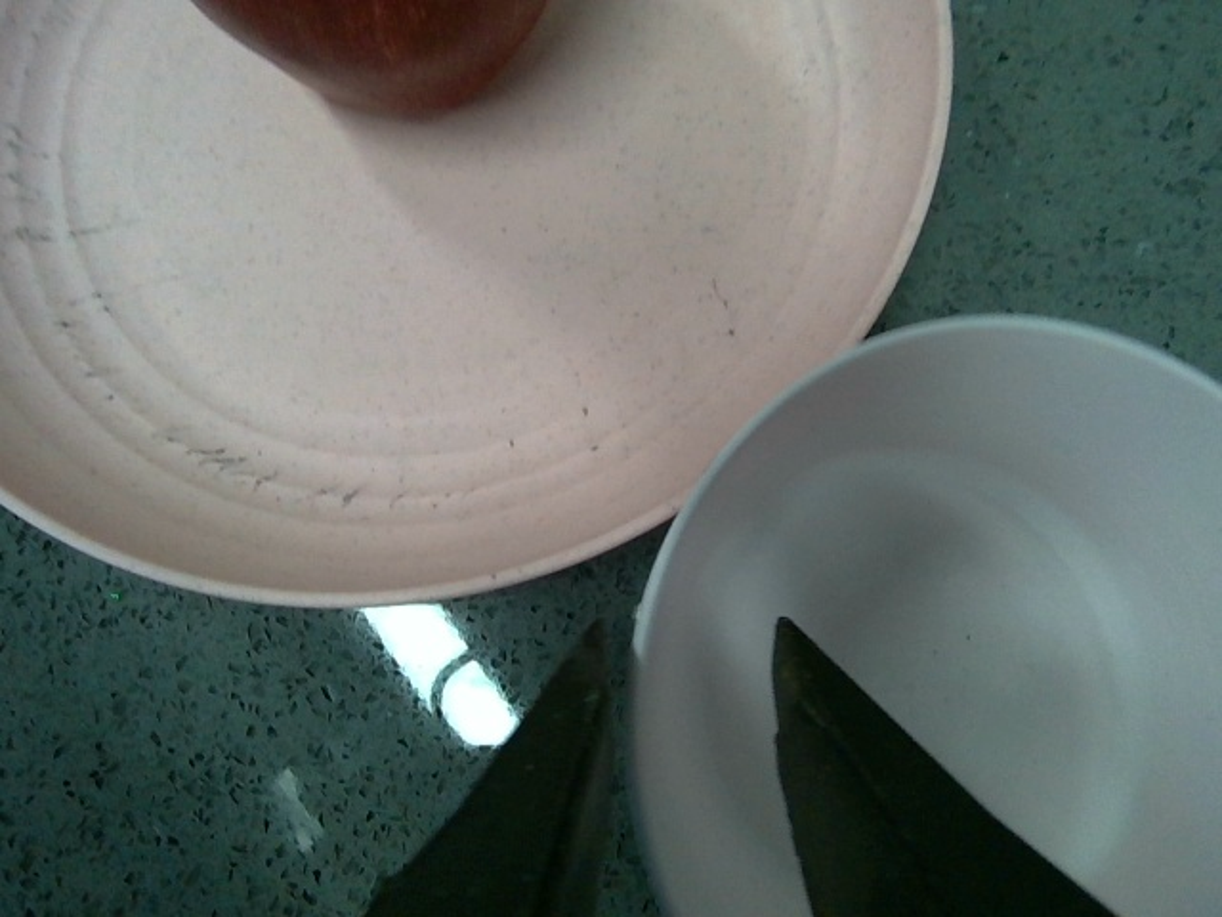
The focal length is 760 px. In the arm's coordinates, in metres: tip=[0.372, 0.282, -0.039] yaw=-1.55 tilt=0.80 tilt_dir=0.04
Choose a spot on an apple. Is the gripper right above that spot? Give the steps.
Apple: at (384, 56)
Spot straight below the gripper: (668, 641)
Error right in the image ~ -0.052 m
Error up in the image ~ 0.105 m
Image right, in the arm's axes = (cos(yaw), sin(yaw)) = (cos(-1.55), sin(-1.55)) = (0.021, -1.000)
Image up, in the arm's axes = (-sin(yaw), cos(yaw)) = (1.000, 0.021)
Move = error right * image right + error up * image up = -0.052 * (0.021, -1.000) + 0.105 * (1.000, 0.021) = (0.104, 0.054) m
Goal = tip + move = (0.372, 0.282) + (0.104, 0.054) = (0.476, 0.336) m
Distance to move = sqrt(0.104**2 + 0.054**2) = 0.117 m
Lined up (within 0.02 m)? 0.117 >= 0.02, so no
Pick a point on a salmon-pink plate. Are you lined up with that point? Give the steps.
Salmon-pink plate: at (333, 358)
Spot straight below the gripper: (668, 641)
Error right in the image ~ -0.069 m
Error up in the image ~ 0.060 m
Image right, in the arm's axes = (cos(yaw), sin(yaw)) = (cos(-1.55), sin(-1.55)) = (0.021, -1.000)
Image up, in the arm's axes = (-sin(yaw), cos(yaw)) = (1.000, 0.021)
Move = error right * image right + error up * image up = -0.069 * (0.021, -1.000) + 0.060 * (1.000, 0.021) = (0.059, 0.070) m
Goal = tip + move = (0.372, 0.282) + (0.059, 0.070) = (0.431, 0.352) m
Distance to move = sqrt(0.059**2 + 0.070**2) = 0.092 m
Lined up (within 0.02 m)? 0.092 >= 0.02, so no
